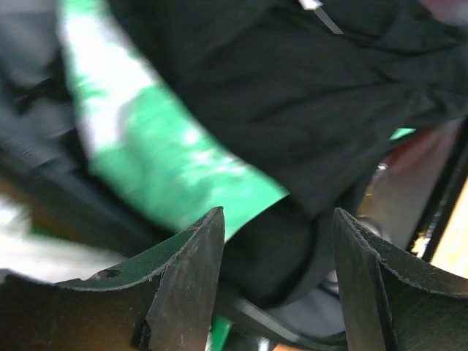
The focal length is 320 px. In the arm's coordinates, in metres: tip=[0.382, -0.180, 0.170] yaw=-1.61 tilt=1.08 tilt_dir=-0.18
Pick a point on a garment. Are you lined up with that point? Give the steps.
Garment: at (303, 94)
Where the gripper would land if it went straight down: (258, 218)
Error right in the image: about 0.033 m
Error up in the image: about 0.088 m
Image right, in the arm's axes = (cos(yaw), sin(yaw)) = (cos(-1.61), sin(-1.61)) = (-0.039, -0.999)
Image up, in the arm's axes = (-sin(yaw), cos(yaw)) = (0.999, -0.039)
Move = error right * image right + error up * image up = 0.033 * (-0.039, -0.999) + 0.088 * (0.999, -0.039) = (0.087, -0.036) m
Goal = tip + move = (0.382, -0.180) + (0.087, -0.036) = (0.469, -0.216) m
Distance to move = sqrt(0.087^2 + (-0.036)^2) = 0.094 m
Lined up (within 0.02 m)? 0.094 >= 0.02, so no
